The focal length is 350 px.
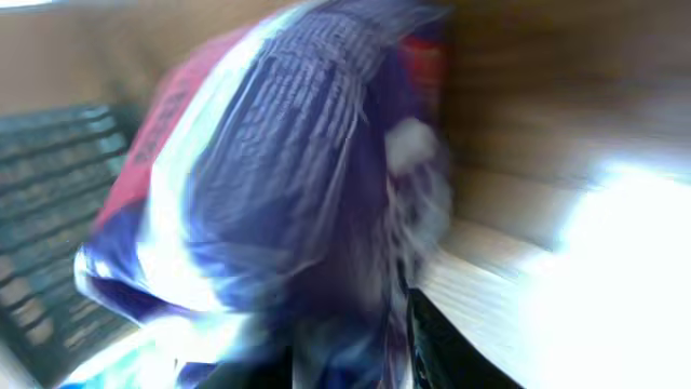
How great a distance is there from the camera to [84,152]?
523 mm

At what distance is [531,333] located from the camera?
138 millimetres

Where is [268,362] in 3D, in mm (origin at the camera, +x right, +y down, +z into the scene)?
(-13, 30, 63)

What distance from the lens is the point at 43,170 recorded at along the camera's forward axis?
1.624ft

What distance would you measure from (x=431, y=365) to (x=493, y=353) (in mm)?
108

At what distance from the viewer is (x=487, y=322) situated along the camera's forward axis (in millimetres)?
153

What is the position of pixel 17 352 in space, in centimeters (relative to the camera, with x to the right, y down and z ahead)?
(-43.7, 21.5, 46.8)

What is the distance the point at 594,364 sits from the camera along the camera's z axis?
0.12 metres

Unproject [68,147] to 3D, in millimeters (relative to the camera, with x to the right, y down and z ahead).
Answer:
(-406, -67, 514)

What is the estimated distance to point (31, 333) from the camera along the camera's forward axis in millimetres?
483

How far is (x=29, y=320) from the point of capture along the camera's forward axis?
48.3 centimetres

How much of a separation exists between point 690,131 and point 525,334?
3.62 inches

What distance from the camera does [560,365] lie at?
0.13m

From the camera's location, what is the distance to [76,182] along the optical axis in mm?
512

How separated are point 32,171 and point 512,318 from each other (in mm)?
620
